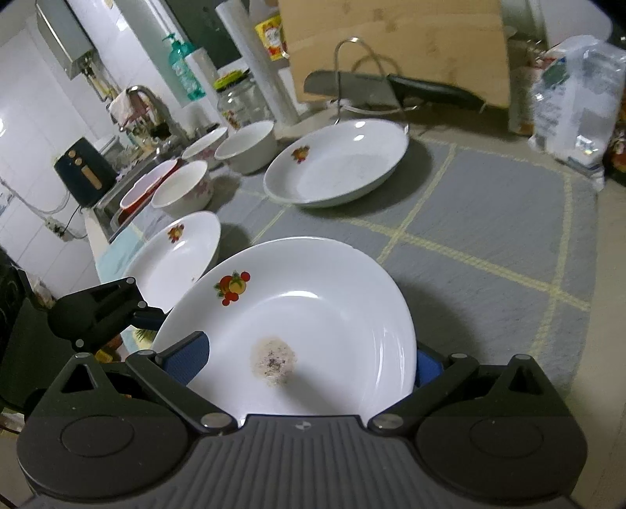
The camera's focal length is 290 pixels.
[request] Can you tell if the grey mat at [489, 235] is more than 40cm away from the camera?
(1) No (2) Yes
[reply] (1)
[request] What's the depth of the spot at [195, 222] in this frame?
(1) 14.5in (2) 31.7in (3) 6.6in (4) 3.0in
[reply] (1)
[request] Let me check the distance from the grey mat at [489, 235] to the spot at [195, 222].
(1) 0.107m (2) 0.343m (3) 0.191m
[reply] (2)
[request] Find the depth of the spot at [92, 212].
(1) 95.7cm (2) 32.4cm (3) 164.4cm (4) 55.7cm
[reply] (1)
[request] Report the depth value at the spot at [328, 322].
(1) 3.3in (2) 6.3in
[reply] (2)
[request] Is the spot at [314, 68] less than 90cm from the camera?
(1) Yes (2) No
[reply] (1)
